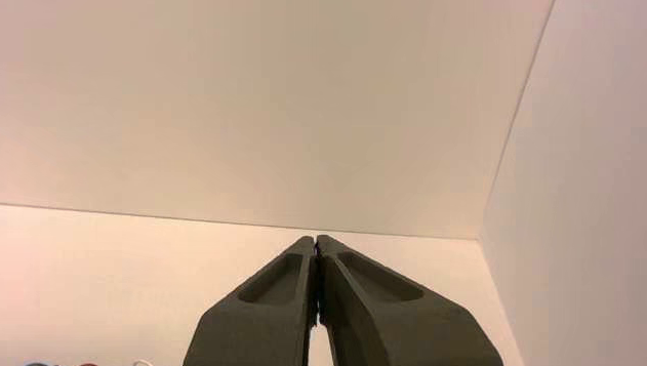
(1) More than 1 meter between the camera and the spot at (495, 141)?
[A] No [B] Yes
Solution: A
